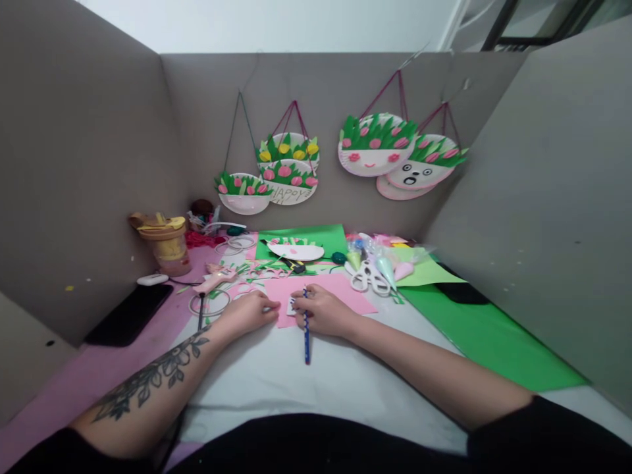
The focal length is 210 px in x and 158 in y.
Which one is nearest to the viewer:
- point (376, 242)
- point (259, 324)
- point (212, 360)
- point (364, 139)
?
point (212, 360)

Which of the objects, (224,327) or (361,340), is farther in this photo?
(361,340)

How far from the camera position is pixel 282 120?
1.679 feet

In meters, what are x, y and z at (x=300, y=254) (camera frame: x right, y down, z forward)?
(-0.046, 0.066, 0.588)

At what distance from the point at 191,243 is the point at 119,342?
0.367 meters

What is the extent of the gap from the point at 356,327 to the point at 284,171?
0.524m

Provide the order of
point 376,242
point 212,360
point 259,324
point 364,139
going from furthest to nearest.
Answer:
1. point 376,242
2. point 364,139
3. point 259,324
4. point 212,360

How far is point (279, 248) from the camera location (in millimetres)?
589

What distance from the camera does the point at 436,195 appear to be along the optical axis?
71.2 centimetres

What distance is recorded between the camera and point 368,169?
1.947 feet

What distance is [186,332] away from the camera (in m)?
0.325

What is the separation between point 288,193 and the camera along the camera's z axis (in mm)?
629

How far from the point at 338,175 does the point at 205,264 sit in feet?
1.666

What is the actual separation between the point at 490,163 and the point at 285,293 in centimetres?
63.7

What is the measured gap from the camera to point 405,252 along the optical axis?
2.202 ft

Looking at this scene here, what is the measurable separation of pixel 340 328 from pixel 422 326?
18.9 centimetres

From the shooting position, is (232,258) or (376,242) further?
(376,242)

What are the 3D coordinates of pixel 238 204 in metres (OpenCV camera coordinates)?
(-0.250, -0.144, 0.637)

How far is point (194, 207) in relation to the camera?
612mm

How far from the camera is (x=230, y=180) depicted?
589 millimetres

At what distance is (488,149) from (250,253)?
2.250 feet

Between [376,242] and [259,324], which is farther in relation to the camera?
[376,242]

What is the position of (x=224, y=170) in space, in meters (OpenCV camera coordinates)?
(-0.272, -0.266, 0.574)
